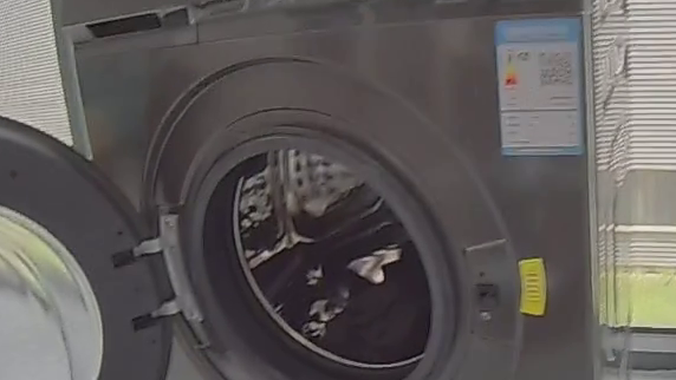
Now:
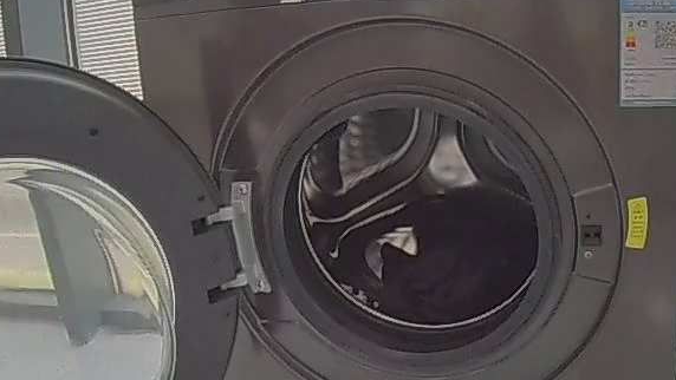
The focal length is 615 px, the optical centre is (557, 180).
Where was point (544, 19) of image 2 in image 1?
[420, 55]
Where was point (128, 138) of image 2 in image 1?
[46, 179]
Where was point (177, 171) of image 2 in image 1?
[97, 208]
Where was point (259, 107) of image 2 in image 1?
[174, 145]
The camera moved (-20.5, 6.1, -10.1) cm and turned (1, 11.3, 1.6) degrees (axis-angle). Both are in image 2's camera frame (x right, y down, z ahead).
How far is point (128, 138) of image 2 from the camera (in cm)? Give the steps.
In image 1: (46, 179)
Lens distortion: too large to triangulate
Depth by eye ≈ 50.2 cm
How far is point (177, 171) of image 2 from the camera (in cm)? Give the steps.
In image 1: (97, 208)
Lens distortion: too large to triangulate
Depth by eye ≈ 54.5 cm
